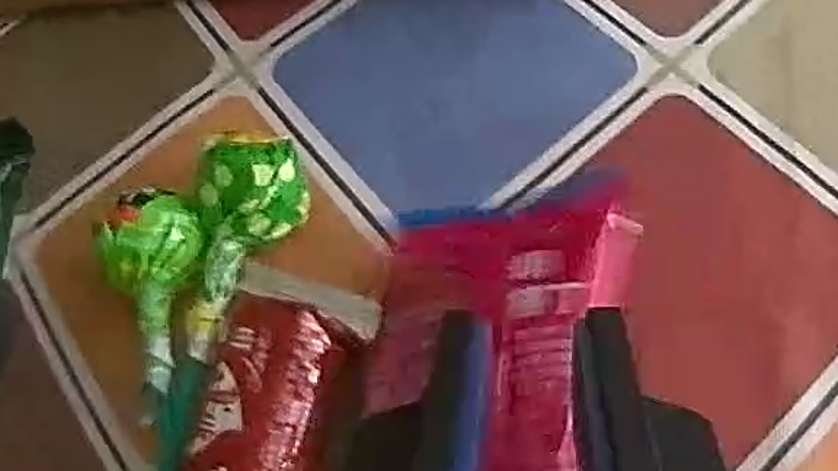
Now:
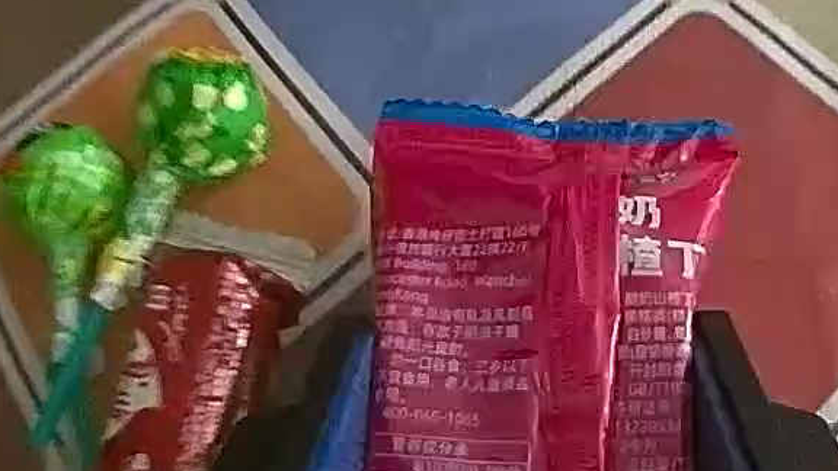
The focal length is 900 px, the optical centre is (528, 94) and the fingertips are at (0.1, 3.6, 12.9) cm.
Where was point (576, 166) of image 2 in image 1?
[565, 229]
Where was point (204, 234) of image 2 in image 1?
[283, 286]
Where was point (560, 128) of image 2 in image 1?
[554, 196]
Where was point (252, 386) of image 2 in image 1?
[321, 416]
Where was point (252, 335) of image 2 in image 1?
[322, 373]
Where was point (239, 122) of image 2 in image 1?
[291, 192]
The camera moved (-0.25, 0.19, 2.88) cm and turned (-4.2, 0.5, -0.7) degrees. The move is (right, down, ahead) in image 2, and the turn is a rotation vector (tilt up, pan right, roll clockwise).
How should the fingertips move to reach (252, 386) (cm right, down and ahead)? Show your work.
Same point in image 1: (321, 416)
Lens distortion: too large to triangulate
Estimated depth ≈ 12.4 cm
Right of the camera ≈ -4.1 cm
Down from the camera ≈ 4.3 cm
Offset = (right, down, depth) - fingertips = (-4.1, 4.3, 12.4) - (0.1, 3.6, 12.9) = (-4.2, 0.7, -0.5) cm
Between the fingers? maybe
